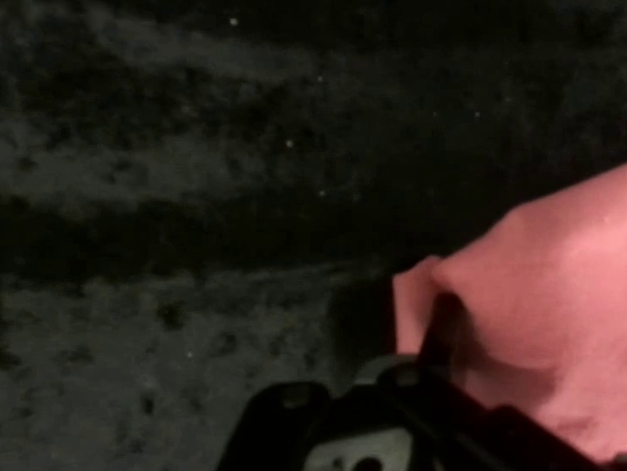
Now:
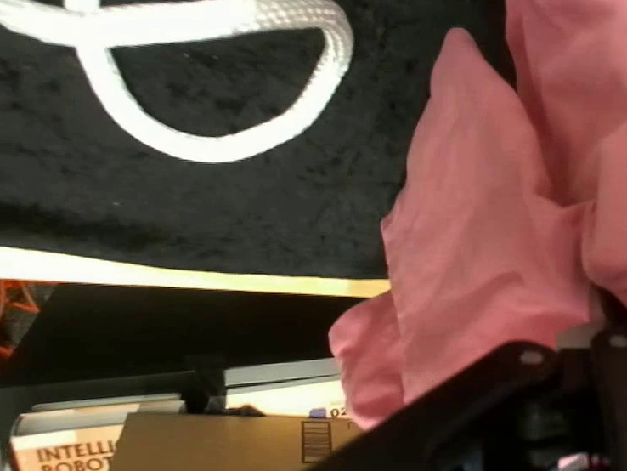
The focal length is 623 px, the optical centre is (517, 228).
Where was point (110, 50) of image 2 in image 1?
out of view
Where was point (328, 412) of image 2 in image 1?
out of view
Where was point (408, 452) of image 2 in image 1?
on the gripper
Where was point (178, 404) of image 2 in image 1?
out of view
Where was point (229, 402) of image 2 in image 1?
out of view
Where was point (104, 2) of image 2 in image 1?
out of view
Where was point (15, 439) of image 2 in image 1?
out of view
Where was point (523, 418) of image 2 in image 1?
on the gripper
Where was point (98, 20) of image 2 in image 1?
out of view
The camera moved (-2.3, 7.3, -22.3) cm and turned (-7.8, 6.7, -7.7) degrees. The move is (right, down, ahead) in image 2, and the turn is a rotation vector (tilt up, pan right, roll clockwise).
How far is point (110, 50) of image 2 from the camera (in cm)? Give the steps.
In image 1: out of view, so can't triangulate
Depth by eye ≈ 31.7 cm
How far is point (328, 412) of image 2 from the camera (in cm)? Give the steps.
In image 1: out of view, so can't triangulate
Depth by eye ≈ 86.5 cm
